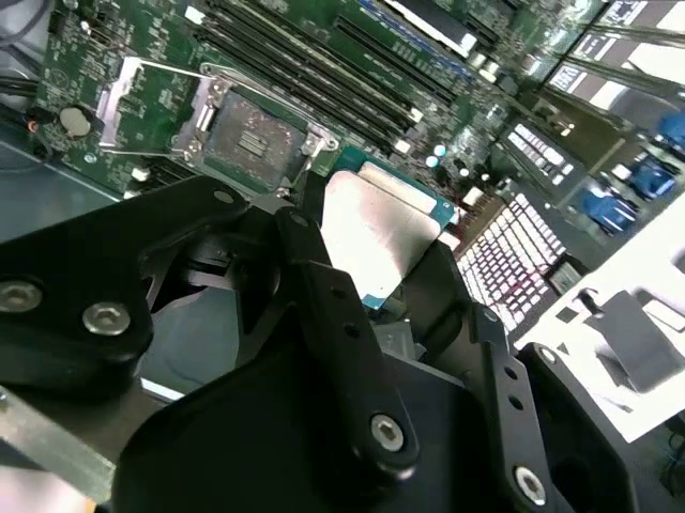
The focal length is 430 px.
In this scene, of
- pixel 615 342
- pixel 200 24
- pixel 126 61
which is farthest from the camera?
pixel 615 342

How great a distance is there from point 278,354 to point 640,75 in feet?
0.698

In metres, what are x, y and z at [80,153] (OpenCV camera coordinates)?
(-0.192, -0.074, 0.309)

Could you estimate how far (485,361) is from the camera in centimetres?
9.7

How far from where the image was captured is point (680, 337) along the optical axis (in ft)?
1.288

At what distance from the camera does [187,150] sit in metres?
0.299

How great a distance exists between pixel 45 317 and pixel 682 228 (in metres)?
0.197

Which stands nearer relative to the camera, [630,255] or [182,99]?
[630,255]

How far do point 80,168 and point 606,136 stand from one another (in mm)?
340

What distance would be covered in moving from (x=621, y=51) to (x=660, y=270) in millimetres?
195

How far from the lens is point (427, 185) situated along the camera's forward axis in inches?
12.25

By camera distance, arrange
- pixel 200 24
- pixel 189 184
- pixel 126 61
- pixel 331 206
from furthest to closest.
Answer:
pixel 200 24 > pixel 126 61 > pixel 331 206 > pixel 189 184

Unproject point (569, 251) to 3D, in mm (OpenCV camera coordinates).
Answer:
(110, -1, 203)

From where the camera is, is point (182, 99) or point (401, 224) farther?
point (182, 99)

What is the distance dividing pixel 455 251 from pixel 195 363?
0.193m

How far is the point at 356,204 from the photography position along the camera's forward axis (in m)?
0.146

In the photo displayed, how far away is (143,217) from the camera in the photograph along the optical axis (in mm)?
88

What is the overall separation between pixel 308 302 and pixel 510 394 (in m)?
0.046

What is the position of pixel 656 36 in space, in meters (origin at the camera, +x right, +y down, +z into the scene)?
(0.151, -0.104, 0.201)

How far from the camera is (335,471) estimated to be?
0.063m

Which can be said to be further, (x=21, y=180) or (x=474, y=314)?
(x=21, y=180)

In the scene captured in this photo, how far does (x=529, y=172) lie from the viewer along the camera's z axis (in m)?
0.240

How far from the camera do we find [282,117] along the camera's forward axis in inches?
11.39
